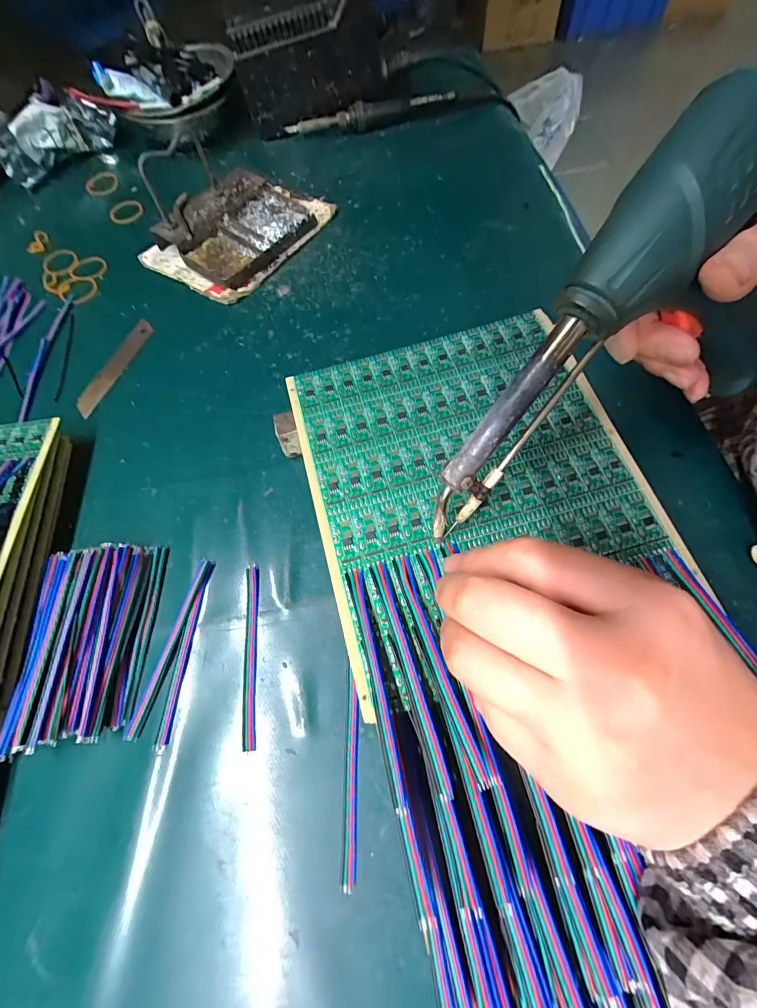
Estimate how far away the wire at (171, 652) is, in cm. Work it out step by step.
Opposite edges: (209, 560), (157, 746)
Actual size ≈ 10.8 cm
Size in pixels = sqrt((209 - 157)^2 + (746 - 560)^2) = 193 px
Focal length ≈ 400 px
Depth = focal length * actual size / size in pixels = 400 * 10.8 / 193 = 22.4 cm
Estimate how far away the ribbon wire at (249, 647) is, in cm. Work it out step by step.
Opposite edges: (252, 565), (248, 751)
Actual size ≈ 10.3 cm
Size in pixels = sqrt((252 - 248)^2 + (751 - 565)^2) = 186 px
Depth = focal length * actual size / size in pixels = 400 * 10.3 / 186 = 22.2 cm
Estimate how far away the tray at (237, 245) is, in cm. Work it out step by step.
Opposite edges: (138, 258), (336, 207)
Actual size ≈ 18.4 cm
Size in pixels = sqrt((336 - 138)^2 + (258 - 207)^2) = 204 px
Depth = focal length * actual size / size in pixels = 400 * 18.4 / 204 = 36.1 cm
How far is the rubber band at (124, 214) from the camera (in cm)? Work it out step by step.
Opposite edges: (109, 212), (143, 212)
Actual size ≈ 3.5 cm
Size in pixels = 143 - 109 = 34 px
Depth = focal length * actual size / size in pixels = 400 * 3.5 / 34 = 41.2 cm
